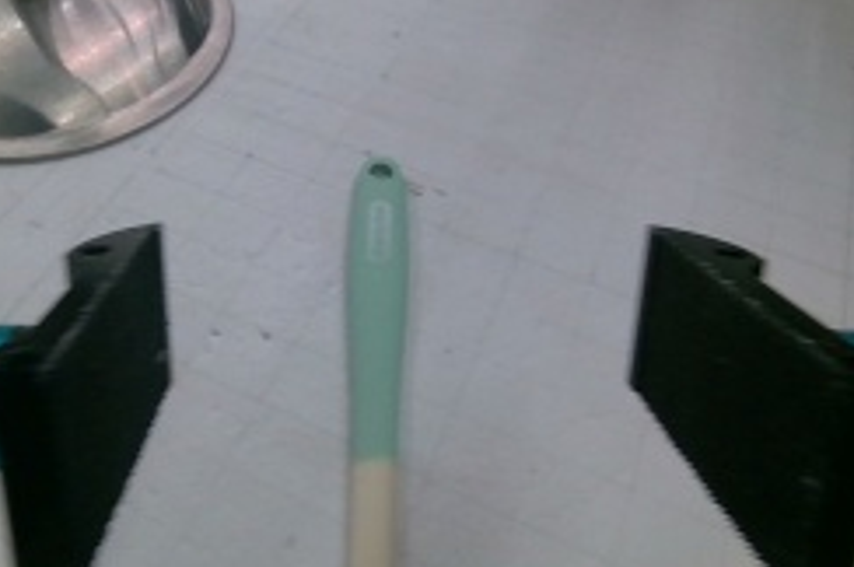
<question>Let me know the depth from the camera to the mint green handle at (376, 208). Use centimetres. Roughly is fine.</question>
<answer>25</answer>
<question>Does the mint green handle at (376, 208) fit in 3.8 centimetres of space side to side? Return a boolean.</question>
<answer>True</answer>
